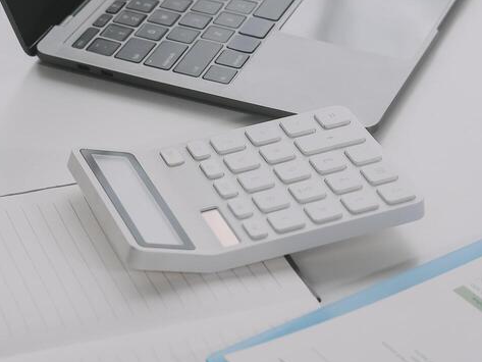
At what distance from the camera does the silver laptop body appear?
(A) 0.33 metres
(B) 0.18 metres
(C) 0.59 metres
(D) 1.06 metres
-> D
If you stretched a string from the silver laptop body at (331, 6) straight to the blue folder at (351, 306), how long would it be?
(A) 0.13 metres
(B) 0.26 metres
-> B
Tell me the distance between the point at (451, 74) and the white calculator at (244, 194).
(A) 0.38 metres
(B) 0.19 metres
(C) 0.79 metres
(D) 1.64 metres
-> B
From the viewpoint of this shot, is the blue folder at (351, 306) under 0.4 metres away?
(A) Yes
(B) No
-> B
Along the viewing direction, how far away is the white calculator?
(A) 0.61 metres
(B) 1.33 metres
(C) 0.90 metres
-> C
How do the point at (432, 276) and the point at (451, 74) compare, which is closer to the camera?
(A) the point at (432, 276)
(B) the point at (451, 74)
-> A
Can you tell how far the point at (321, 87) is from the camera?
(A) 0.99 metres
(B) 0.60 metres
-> A
